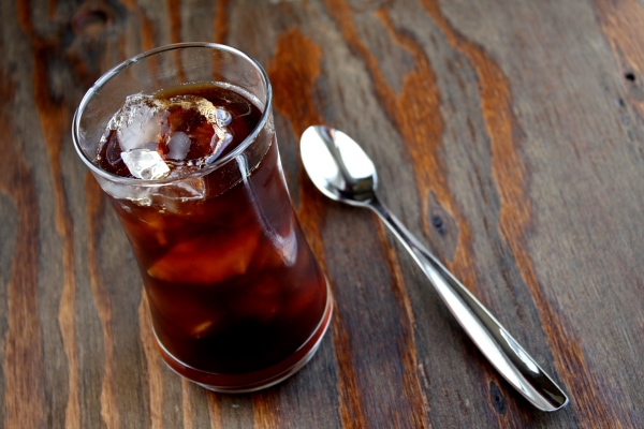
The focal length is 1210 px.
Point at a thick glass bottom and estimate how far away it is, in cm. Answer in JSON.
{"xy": [255, 375], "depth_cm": 47.8}
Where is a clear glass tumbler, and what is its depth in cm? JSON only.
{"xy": [207, 213], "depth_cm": 42.8}
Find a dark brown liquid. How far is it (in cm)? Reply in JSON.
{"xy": [227, 263], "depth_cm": 44.5}
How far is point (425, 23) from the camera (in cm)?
62.4
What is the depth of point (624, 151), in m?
0.540
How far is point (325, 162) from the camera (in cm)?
55.3
